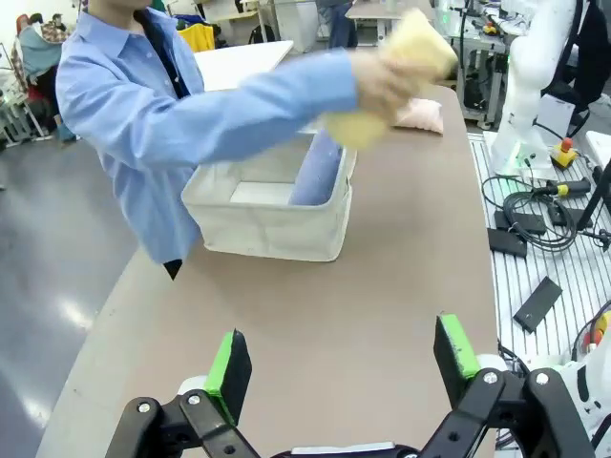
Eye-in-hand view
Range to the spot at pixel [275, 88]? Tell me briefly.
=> About 0.38 m from the camera.
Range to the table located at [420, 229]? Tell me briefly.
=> About 0.66 m from the camera.
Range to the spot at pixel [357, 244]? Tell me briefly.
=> About 0.65 m from the camera.
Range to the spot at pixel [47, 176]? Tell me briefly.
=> About 2.85 m from the camera.
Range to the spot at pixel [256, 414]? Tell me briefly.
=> About 0.46 m from the camera.
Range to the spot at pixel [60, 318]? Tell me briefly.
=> About 1.67 m from the camera.
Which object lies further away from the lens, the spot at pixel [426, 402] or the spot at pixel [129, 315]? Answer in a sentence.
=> The spot at pixel [129, 315] is further.
